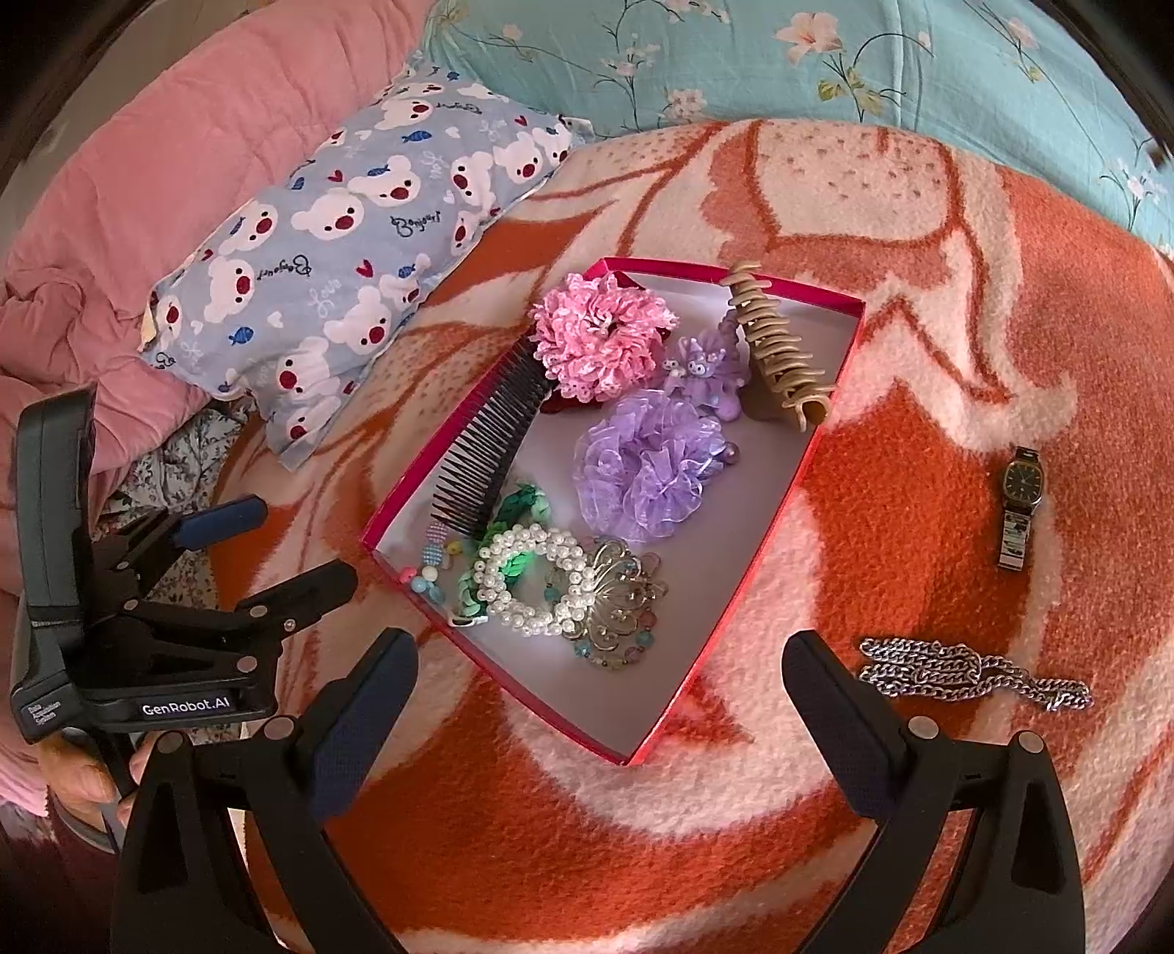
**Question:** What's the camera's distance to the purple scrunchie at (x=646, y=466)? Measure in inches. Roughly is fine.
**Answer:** 8in.

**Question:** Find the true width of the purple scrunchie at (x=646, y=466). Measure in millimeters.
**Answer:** 79mm.

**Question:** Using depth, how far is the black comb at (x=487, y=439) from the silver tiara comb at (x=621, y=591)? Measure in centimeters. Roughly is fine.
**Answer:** 14cm.

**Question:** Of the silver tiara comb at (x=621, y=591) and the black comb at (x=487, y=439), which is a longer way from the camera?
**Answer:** The black comb.

